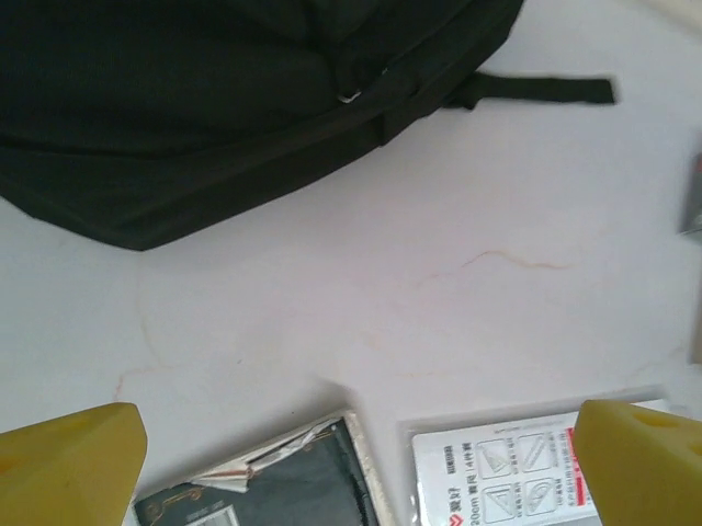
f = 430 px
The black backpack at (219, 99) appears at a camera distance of 20.9 centimetres.
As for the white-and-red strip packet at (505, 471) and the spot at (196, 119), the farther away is the white-and-red strip packet at (505, 471).
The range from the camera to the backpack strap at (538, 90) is 37.3 centimetres.
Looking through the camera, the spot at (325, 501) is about 27.2 centimetres away.
